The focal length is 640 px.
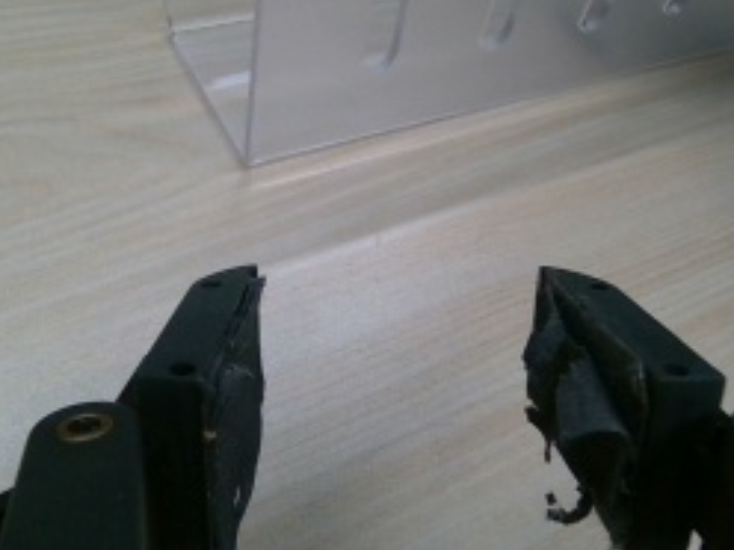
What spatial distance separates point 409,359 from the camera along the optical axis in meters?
0.157

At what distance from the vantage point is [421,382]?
15.4 cm

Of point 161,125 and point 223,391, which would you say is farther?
point 161,125

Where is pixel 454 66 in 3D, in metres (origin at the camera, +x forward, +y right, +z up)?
(0.187, 0.025, 0.060)

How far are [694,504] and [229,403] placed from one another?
57 mm

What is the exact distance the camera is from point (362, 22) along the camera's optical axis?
0.509 feet

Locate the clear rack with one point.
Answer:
[412,34]

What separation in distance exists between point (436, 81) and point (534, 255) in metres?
0.058

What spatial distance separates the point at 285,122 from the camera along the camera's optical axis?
0.561ft

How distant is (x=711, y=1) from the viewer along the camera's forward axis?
0.226m

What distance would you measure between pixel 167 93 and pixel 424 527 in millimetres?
144

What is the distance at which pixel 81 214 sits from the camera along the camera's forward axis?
0.534ft

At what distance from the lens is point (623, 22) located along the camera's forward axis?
0.687ft

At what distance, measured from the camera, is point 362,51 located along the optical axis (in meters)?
0.164

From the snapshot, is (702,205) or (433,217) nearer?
(433,217)

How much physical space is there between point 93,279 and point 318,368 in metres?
0.058

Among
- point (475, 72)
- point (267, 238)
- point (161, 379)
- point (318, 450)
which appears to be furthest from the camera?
point (475, 72)

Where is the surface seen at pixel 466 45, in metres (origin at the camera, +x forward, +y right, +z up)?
(0.182, 0.027, 0.064)
